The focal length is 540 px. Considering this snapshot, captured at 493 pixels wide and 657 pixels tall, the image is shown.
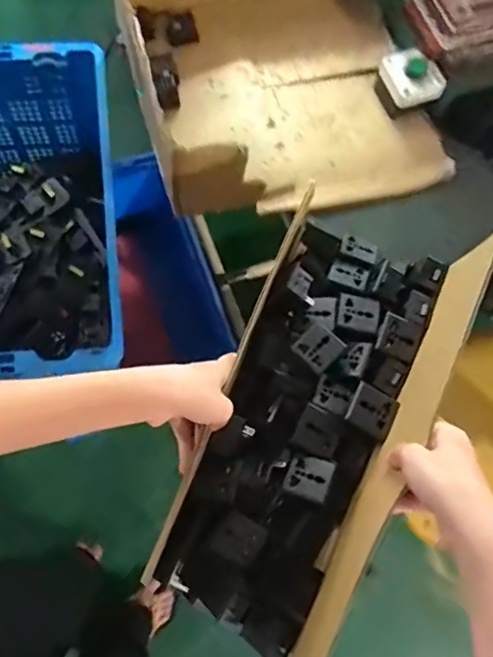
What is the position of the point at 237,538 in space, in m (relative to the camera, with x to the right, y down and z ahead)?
(-0.010, 0.192, 0.494)

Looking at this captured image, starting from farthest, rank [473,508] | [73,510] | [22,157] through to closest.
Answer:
[73,510], [22,157], [473,508]

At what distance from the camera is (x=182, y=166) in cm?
60.7

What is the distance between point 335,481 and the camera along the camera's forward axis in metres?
0.495

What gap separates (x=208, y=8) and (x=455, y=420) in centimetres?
82.3

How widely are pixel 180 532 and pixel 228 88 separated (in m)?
0.588

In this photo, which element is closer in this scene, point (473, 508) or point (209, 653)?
point (473, 508)

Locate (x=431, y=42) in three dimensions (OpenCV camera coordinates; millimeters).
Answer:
(242, -379, 730)

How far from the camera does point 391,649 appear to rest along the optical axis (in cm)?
119.2

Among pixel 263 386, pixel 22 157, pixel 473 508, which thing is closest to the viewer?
pixel 473 508

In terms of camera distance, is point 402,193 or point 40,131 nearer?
point 402,193

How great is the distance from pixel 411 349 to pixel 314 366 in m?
0.099

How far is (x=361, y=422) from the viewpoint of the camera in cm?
49.5

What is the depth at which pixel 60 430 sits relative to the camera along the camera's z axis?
352mm

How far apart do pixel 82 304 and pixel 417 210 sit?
60.6 centimetres

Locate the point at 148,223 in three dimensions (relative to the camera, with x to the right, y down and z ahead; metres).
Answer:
(-0.256, -0.273, 1.378)

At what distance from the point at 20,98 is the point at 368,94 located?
632 mm

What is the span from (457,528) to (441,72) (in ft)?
2.053

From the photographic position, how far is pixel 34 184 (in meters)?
1.007

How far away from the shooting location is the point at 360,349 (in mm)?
532

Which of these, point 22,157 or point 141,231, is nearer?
point 22,157

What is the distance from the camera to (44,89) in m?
0.967

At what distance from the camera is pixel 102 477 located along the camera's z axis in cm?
153.7
